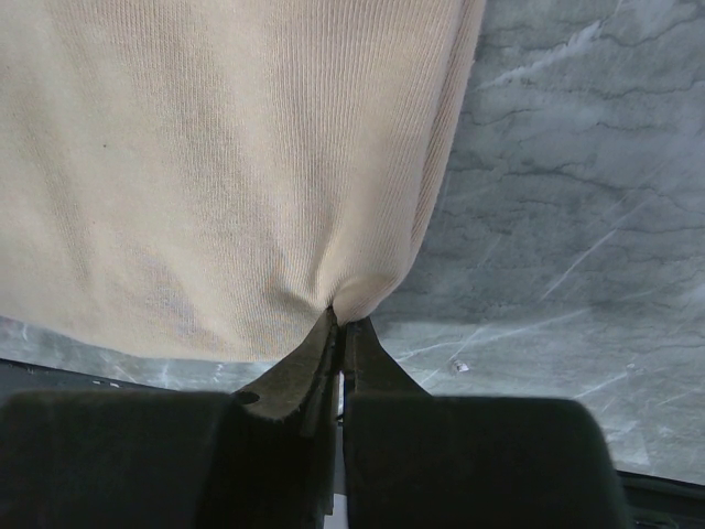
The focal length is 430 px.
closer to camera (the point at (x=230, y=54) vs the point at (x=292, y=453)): the point at (x=292, y=453)
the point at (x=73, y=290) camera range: 6 in
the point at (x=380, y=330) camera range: 6 in
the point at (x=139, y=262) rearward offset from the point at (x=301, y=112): 2 in
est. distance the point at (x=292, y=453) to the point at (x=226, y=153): 3 in
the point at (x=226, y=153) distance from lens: 4 in
